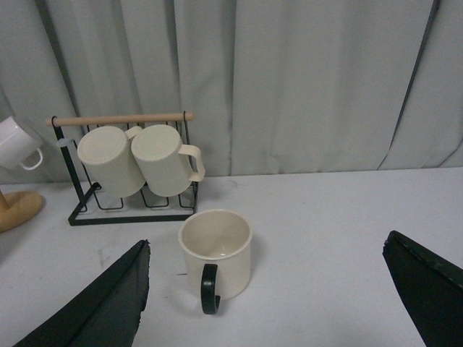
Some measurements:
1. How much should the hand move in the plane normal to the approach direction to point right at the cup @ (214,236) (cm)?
3.5 left, 22.4 down
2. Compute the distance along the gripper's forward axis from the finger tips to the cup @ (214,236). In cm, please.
25.3
